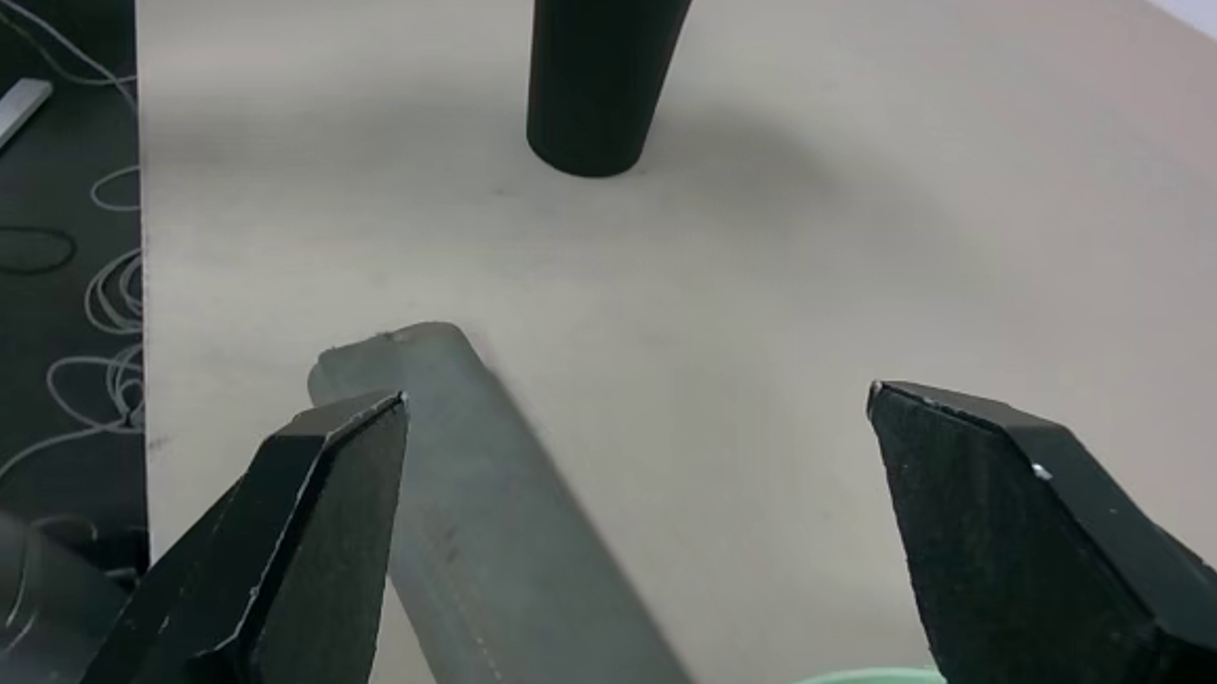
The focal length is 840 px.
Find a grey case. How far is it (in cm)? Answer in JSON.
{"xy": [561, 678], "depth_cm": 22.2}
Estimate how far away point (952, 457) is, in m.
0.085
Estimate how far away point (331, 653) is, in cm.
7.4
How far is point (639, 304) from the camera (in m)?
0.353
